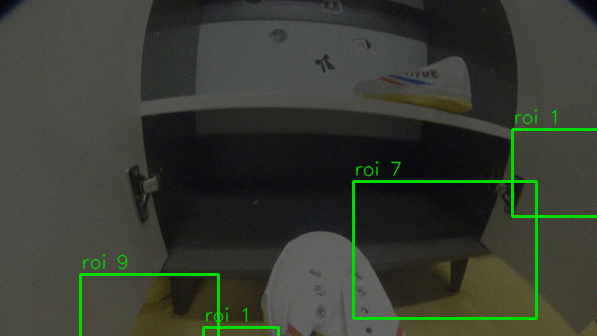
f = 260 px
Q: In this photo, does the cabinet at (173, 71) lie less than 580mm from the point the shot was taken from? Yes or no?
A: Yes
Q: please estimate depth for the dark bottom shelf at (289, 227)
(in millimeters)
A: 316
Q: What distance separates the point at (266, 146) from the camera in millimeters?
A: 472
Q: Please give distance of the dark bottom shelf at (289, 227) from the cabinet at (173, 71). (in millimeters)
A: 296
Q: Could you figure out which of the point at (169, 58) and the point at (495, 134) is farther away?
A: point at (169, 58)
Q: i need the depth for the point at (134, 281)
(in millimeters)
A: 164
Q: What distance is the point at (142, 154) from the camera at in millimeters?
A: 212
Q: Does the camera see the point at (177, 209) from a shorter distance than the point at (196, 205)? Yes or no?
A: Yes
